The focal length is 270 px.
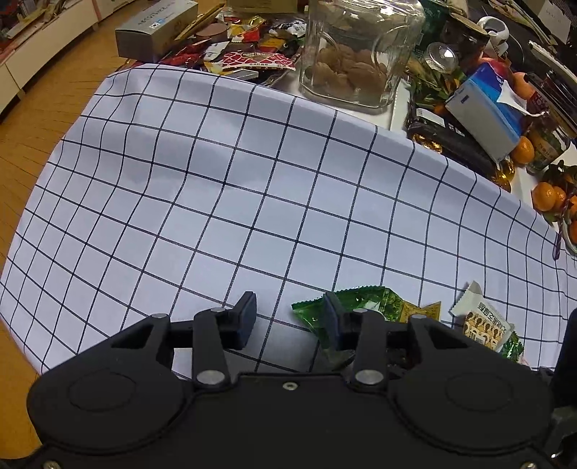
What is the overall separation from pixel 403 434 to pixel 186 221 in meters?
0.24

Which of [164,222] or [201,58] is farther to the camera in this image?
[201,58]

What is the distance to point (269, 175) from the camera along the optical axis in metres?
0.25

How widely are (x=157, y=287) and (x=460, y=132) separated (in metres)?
0.38

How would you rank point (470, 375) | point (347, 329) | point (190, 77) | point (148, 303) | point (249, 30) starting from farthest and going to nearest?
point (249, 30)
point (190, 77)
point (148, 303)
point (347, 329)
point (470, 375)

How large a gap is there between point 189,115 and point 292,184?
0.13 m

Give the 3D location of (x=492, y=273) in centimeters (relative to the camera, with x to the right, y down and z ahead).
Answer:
(22.1, 4.1, 23.4)

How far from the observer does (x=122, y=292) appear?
8.06 inches

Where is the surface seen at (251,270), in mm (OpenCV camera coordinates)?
(-33, 29, 222)

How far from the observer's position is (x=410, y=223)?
24.7 cm

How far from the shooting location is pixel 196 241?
0.750ft

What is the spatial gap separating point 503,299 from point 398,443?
11.25 inches

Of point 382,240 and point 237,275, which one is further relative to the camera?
point 382,240

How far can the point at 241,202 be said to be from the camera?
0.806 ft

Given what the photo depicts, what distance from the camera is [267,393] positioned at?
5.5cm

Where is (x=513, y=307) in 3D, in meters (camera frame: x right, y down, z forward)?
(0.251, 0.082, 0.219)

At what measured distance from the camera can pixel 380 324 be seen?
0.09 meters

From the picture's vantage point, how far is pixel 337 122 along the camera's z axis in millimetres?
231

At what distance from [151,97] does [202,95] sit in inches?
2.36

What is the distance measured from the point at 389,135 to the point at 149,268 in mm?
253

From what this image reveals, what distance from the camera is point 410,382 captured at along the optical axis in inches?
2.04

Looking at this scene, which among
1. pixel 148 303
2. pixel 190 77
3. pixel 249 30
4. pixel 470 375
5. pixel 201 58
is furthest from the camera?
pixel 249 30
